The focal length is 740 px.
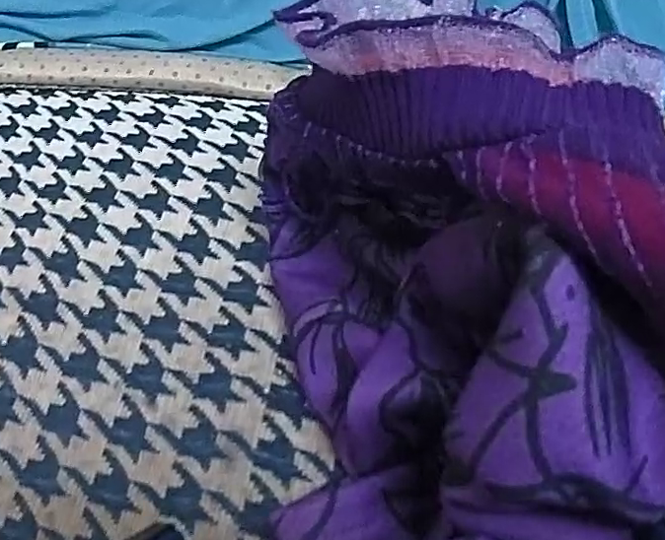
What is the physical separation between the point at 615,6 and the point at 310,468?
11.67 inches

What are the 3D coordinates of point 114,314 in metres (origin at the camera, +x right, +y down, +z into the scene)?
(-0.080, 0.015, 0.261)

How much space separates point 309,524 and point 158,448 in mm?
61

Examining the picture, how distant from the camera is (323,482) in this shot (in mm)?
216

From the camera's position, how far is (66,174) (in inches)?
12.54

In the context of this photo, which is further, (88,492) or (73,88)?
(73,88)

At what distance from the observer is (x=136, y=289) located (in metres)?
0.270

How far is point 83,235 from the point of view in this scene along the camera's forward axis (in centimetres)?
28.9

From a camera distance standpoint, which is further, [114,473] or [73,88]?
[73,88]

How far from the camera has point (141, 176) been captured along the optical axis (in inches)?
12.53

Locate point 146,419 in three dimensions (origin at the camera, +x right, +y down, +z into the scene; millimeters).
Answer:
(-61, 47, 229)

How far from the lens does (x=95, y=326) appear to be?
256 mm

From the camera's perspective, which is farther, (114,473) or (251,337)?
(251,337)

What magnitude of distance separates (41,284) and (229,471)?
0.363 ft

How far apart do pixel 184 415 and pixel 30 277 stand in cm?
9.1

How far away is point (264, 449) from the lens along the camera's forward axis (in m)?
0.222

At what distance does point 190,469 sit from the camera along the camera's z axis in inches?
8.50

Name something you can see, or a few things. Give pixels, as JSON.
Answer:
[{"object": "crumpled purple garment", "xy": [541, 371]}]
